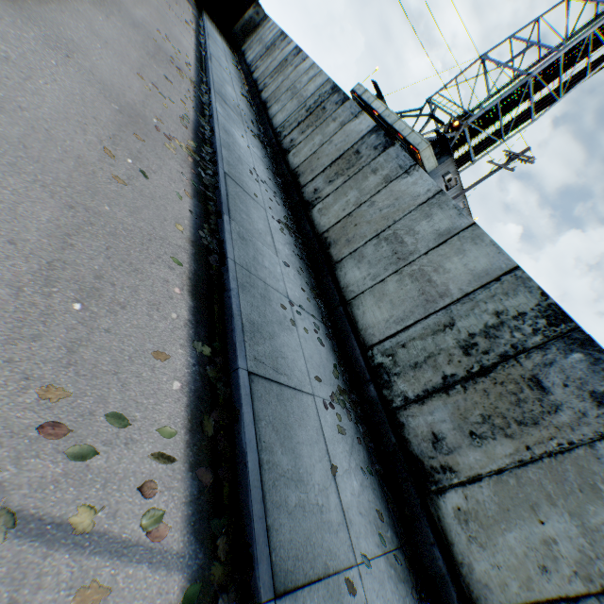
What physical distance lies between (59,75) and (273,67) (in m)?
16.0

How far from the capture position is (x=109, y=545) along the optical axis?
1.79 metres

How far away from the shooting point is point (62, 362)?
83.0 inches

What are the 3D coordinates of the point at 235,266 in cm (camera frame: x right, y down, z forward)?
(-100, -53, 452)

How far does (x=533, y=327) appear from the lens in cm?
442

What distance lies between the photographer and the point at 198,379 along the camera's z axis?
303cm

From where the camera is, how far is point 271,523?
101 inches

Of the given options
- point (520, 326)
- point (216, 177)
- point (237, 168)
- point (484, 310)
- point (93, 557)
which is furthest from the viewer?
point (237, 168)

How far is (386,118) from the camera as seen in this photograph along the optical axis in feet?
74.6

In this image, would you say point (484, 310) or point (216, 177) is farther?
point (216, 177)

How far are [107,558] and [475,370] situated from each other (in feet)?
15.7

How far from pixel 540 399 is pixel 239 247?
4.85 metres

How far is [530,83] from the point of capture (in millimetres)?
21438

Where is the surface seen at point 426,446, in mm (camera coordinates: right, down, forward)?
(1881, 2196, 4578)

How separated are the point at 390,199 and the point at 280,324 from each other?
4447mm

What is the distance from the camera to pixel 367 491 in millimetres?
4125

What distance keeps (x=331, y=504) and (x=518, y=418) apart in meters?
2.78

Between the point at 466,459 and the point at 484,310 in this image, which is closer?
the point at 466,459

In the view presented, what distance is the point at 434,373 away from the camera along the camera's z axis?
495 centimetres

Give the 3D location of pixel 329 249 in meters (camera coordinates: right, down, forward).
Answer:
(0.71, -1.33, 7.68)

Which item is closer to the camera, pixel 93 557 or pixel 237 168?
pixel 93 557

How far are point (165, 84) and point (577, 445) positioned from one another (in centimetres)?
997

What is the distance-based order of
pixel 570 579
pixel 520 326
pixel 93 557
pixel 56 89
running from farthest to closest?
pixel 520 326, pixel 56 89, pixel 570 579, pixel 93 557
